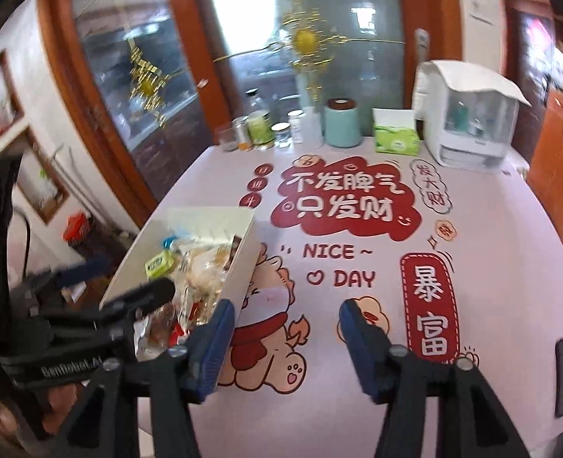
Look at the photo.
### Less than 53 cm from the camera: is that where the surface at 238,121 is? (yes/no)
no

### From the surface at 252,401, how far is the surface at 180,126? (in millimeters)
I'd say 972 mm.

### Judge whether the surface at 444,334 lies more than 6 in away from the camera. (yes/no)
yes

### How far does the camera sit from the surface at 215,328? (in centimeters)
9.1 cm from the camera.

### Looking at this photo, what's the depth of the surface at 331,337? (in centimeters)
The camera is 31.6 cm from the surface at 331,337.

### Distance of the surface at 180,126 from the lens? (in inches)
I'd estimate 34.1 in.

